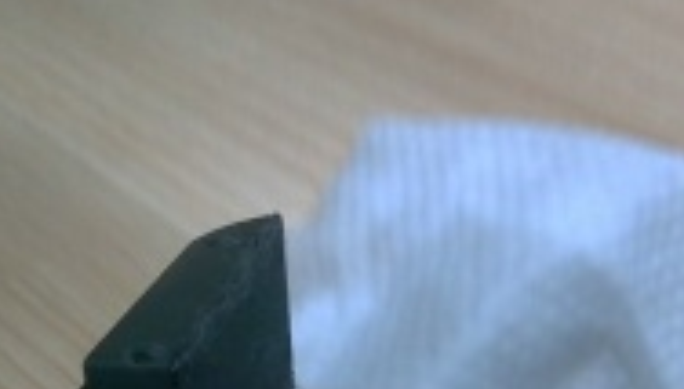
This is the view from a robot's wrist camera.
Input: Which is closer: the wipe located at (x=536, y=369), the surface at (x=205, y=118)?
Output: wipe located at (x=536, y=369)
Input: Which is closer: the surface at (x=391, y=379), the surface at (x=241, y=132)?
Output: surface at (x=391, y=379)
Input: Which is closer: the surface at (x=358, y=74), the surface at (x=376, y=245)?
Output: surface at (x=376, y=245)
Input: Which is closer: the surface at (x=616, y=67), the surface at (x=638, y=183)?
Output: surface at (x=638, y=183)
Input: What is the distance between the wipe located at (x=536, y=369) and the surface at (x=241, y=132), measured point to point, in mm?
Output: 82
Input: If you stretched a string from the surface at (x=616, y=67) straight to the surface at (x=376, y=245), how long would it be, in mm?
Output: 69
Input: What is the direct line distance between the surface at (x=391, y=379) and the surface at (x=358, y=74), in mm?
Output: 74
